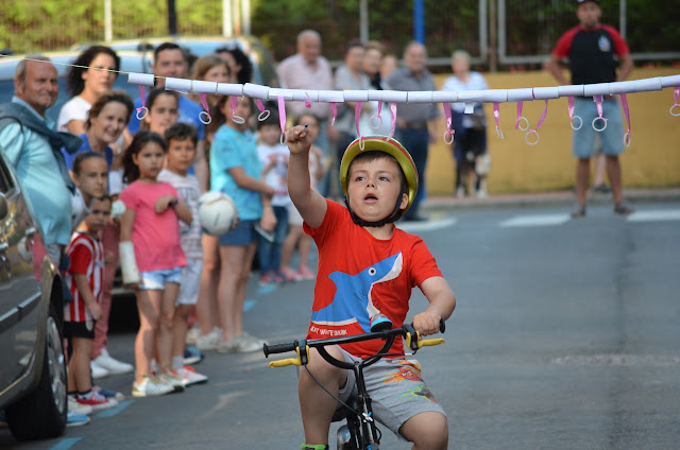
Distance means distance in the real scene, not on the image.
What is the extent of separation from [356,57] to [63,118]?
15681 millimetres

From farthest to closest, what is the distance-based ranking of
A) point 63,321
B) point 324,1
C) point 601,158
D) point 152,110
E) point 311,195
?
point 324,1, point 601,158, point 152,110, point 63,321, point 311,195

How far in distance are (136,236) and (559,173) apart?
28652 millimetres

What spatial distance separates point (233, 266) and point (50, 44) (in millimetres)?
29345

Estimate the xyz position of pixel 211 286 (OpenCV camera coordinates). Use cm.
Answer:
(-99, 47, 1819)

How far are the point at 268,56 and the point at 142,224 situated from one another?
11.6 meters

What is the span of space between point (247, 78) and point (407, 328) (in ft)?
44.2

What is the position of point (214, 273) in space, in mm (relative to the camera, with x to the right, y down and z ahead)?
(-978, 375, 18234)

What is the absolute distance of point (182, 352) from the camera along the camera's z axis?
51.3ft

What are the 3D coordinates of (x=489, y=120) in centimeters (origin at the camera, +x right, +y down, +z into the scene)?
(278, -195, 4366)

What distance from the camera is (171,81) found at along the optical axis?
30.7ft

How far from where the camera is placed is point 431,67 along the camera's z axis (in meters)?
46.0

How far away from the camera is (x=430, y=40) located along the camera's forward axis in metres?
45.5

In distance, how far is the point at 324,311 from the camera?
878cm

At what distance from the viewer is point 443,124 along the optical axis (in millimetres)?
42750

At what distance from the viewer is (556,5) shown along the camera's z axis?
4441cm

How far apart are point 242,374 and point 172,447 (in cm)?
359

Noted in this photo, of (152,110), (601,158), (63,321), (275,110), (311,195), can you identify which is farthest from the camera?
(601,158)

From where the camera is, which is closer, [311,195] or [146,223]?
[311,195]

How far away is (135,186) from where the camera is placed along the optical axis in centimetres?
1521

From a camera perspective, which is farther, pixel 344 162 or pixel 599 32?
pixel 599 32

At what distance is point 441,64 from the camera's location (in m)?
45.7

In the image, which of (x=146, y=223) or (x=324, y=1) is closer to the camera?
(x=146, y=223)
